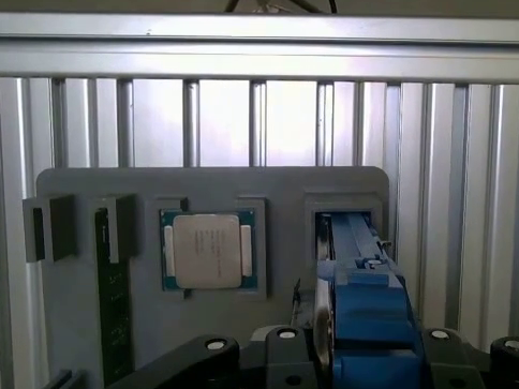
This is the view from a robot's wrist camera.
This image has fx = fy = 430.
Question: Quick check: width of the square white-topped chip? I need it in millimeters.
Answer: Approximately 36 mm

